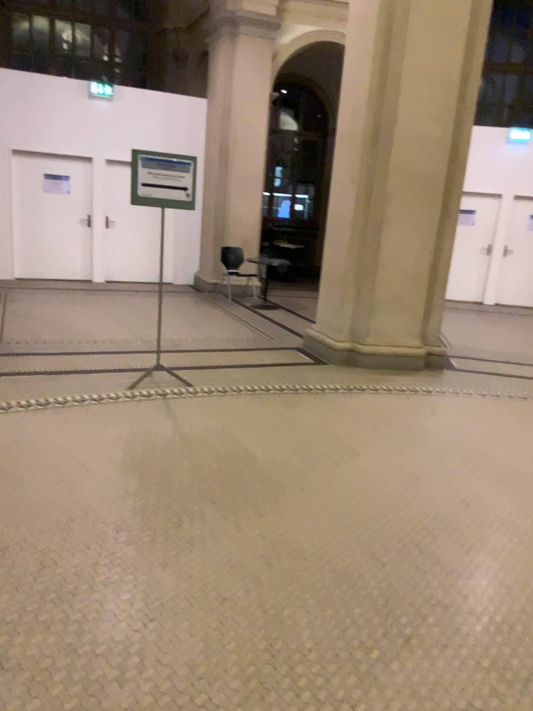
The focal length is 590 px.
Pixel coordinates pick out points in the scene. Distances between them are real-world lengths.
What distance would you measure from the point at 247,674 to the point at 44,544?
3.69 ft

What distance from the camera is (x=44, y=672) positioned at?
1868 millimetres

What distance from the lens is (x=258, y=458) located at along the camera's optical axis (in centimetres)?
357

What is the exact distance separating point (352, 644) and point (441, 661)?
0.31 meters

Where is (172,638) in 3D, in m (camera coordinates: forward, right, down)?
(2.06, -0.33, 1.02)

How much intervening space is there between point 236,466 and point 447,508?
1.19 m

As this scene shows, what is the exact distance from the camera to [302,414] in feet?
14.6

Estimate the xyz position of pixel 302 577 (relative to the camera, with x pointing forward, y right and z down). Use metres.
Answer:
(2.46, 0.16, 0.96)

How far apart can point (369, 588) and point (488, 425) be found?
2.48 metres

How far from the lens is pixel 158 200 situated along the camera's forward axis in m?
4.48

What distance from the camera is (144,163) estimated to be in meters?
4.43

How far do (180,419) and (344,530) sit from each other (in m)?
1.67

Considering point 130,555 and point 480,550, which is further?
point 480,550

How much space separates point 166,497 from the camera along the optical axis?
3.03m

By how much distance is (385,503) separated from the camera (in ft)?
10.3

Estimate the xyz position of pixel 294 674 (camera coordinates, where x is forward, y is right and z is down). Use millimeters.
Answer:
(1948, 96, 1087)

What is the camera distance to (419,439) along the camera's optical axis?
4.10 m

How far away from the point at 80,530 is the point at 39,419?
1.46 metres

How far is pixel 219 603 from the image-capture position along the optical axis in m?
2.26
